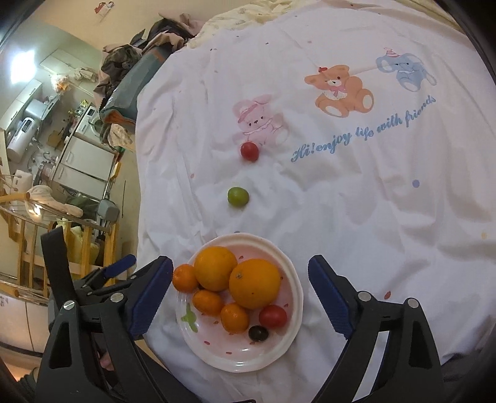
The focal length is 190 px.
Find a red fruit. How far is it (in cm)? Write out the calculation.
Pixel: (250, 151)
Opposite edges: (239, 149), (259, 153)
Span in the image = sqrt((259 - 239)**2 + (153 - 149)**2) = 20 px
Physical span ~ 3.4 cm
Depth = focal length * physical span / span in the image = 190 * 3.4 / 20 = 32.3 cm
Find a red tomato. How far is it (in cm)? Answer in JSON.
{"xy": [273, 316], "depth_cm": 19.0}
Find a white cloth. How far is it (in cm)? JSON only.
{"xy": [356, 217], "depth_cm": 20.0}
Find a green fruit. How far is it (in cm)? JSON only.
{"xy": [238, 196], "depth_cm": 28.8}
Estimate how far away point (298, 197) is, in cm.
25.4
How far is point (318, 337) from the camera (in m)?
0.165
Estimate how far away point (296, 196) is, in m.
0.257
